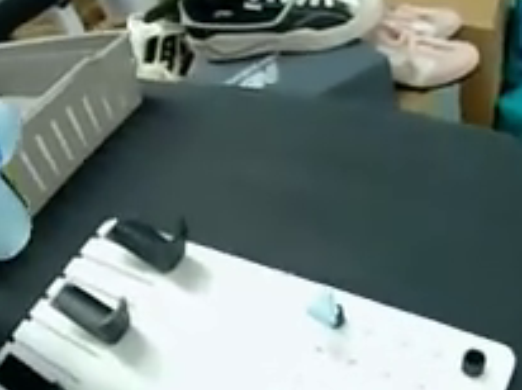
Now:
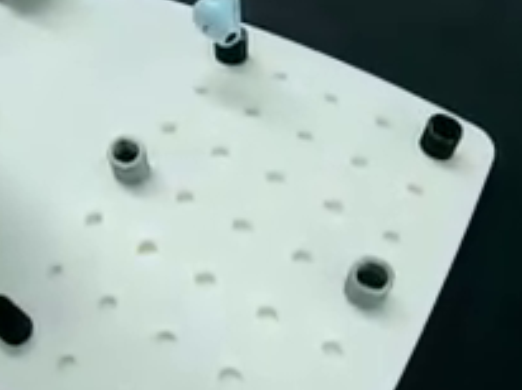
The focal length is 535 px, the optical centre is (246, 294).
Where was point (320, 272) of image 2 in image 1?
out of view
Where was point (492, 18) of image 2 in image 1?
[520, 234]
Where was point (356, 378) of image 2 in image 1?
out of view
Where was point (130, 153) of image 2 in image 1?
out of view
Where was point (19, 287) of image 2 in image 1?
out of view
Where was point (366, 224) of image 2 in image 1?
out of view
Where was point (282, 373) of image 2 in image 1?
out of view
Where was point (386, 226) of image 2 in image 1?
out of view
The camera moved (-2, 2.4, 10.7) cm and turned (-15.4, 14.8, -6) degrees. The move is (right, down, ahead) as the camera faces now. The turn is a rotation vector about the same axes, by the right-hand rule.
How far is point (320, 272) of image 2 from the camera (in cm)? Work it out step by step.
Match in image 1: out of view, so can't triangulate
Depth ~ 15.1 cm
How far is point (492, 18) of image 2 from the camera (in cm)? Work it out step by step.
Match in image 1: (520, 234)
Lens distortion: too large to triangulate
Depth ~ 21.1 cm
